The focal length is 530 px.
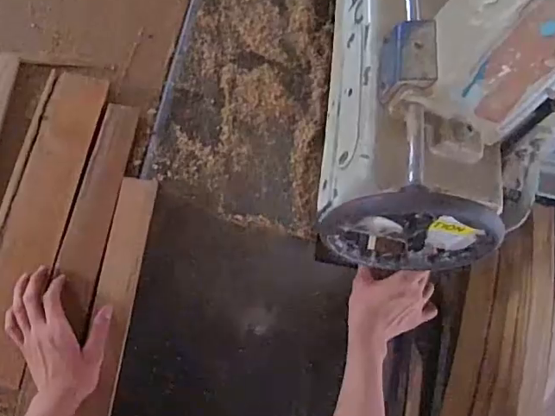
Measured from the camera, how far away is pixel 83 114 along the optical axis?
0.732 meters

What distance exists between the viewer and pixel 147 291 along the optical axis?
2.233 ft

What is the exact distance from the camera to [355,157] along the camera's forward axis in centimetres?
63.4

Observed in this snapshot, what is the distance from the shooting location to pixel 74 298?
629 mm

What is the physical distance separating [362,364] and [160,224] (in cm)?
32.7

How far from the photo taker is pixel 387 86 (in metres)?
0.618

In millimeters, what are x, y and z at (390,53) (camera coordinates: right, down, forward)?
(145, -185, 634)

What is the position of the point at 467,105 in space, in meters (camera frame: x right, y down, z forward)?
(0.228, -0.110, 0.593)

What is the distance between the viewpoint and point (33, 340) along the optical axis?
0.572 meters

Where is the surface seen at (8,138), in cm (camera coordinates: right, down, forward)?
(-38.4, -9.0, 68.8)

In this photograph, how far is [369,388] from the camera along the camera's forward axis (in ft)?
1.994

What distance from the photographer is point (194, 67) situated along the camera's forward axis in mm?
807

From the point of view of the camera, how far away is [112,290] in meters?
0.647
